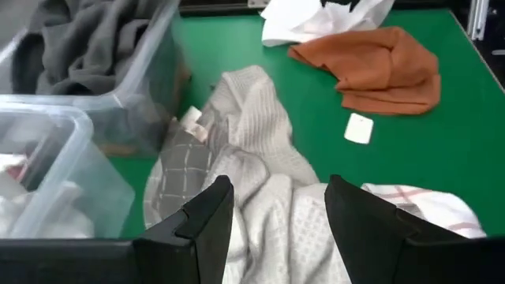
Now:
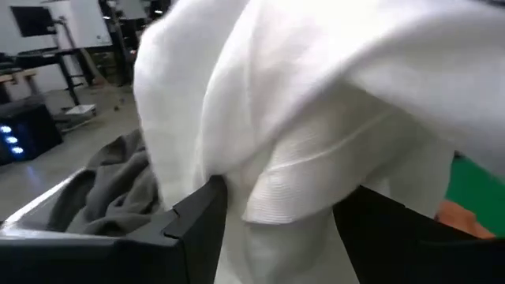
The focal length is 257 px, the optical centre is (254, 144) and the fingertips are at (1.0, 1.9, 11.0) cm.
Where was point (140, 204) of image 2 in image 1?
[101, 67]
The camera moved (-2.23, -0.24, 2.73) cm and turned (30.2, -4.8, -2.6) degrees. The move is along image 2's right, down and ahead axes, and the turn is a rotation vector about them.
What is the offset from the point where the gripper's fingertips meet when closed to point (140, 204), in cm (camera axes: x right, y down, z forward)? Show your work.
Same point in image 1: (101, 67)
Lens distortion: small
With the camera's turn undone = (101, 67) rotated by (-30.2, 4.8, 2.6) degrees = (132, 200)
Parallax in x = 132 - 140 = -8 px, too small to triangulate
Estimated depth ≈ 31.1 cm
Right of the camera ≈ -14.0 cm
Down from the camera ≈ 7.4 cm
Offset = (right, down, depth) - fingertips = (-14.0, 7.4, 31.1) - (1.0, 1.9, 11.0) = (-15.0, 5.5, 20.1) cm
Between the fingers? no
